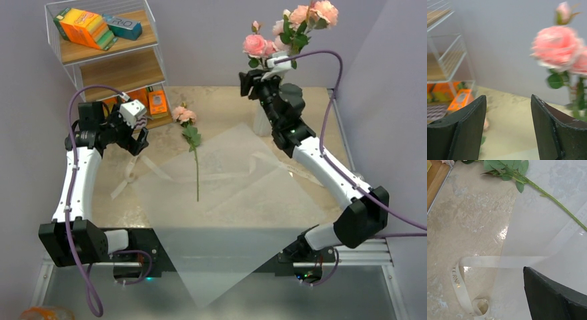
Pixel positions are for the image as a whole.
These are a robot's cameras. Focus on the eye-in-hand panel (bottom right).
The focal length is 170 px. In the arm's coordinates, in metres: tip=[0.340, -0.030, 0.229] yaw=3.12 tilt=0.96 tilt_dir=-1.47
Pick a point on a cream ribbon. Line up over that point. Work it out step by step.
Cream ribbon: at (461, 292)
Going straight down, the gripper lands at: (494, 264)
Offset right in the image: about -0.070 m
Offset up in the image: about -0.060 m
Image right, in the arm's axes = (cos(yaw), sin(yaw)) = (cos(3.12), sin(3.12)) = (-1.000, 0.022)
Image up, in the arm's axes = (-sin(yaw), cos(yaw)) = (-0.022, -1.000)
Move = offset right * image right + offset up * image up = -0.070 * (-1.000, 0.022) + (-0.060) * (-0.022, -1.000) = (0.071, 0.058) m
New position = tip + move = (0.340, -0.030) + (0.071, 0.058) = (0.411, 0.028) m
Distance to move = sqrt(0.071^2 + 0.058^2) = 0.092 m
Lined up to begin with (within 0.02 m)? 0.092 >= 0.02, so no
